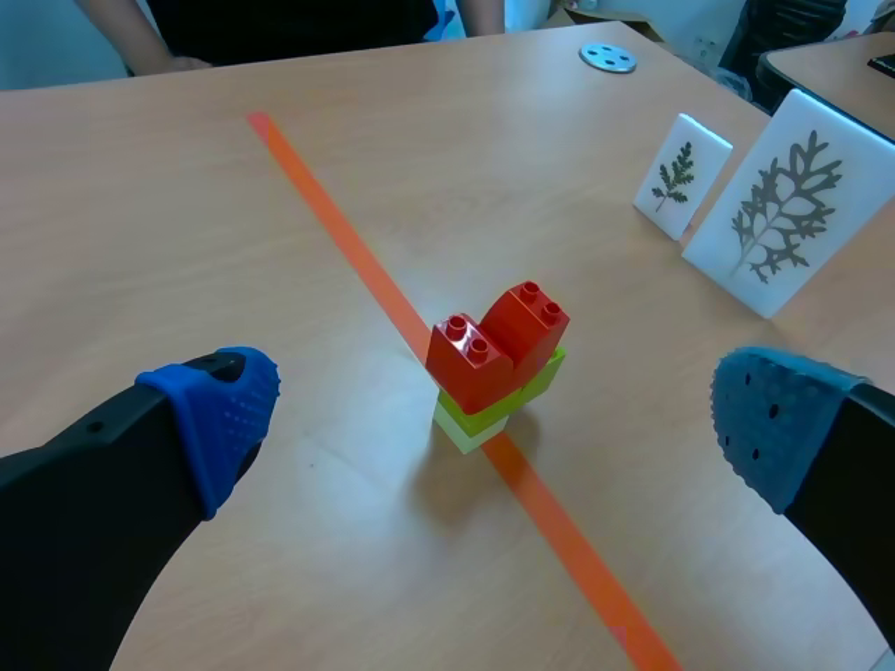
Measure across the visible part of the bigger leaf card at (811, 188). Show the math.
Physical size ≈ 14.6 cm
Endpoints: (738, 298), (857, 120)
Size in the image = √((857 - 738)² + (298 - 120)²) = 214 px
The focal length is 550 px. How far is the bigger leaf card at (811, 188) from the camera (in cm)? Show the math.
Depth = focal length × physical size / size in the image = 550 × 14.6 / 214 = 37.5 cm
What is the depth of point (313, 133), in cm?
48.5
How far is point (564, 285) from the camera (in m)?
0.415
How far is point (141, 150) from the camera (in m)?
0.438
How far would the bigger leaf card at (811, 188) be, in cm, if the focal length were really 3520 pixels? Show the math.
Depth = focal length × physical size / size in the image = 3520 × 14.6 / 214 = 240.1 cm
